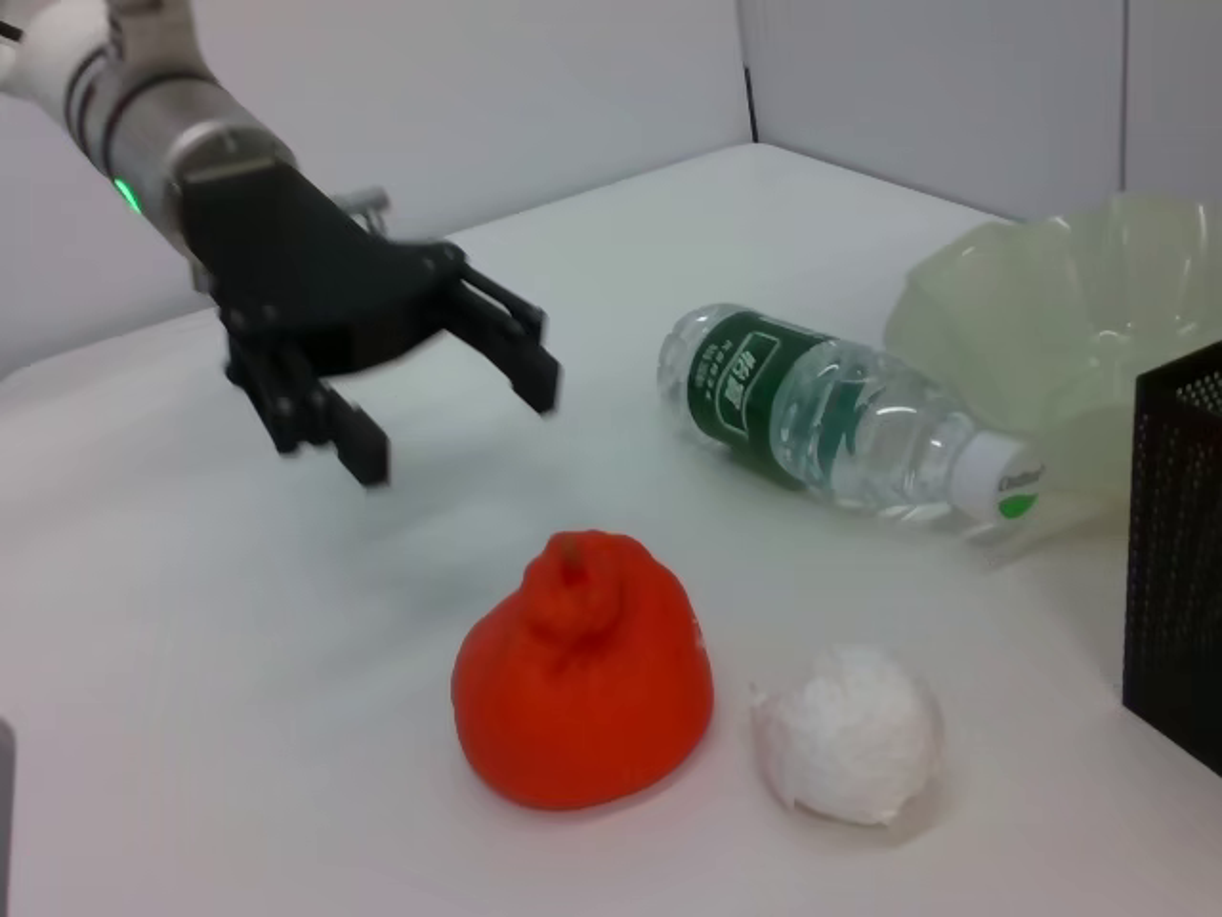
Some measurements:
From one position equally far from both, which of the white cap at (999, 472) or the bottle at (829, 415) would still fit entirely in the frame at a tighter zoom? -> the white cap
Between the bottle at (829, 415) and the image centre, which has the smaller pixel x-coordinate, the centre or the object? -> the centre
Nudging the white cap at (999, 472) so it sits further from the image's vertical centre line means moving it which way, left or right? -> right
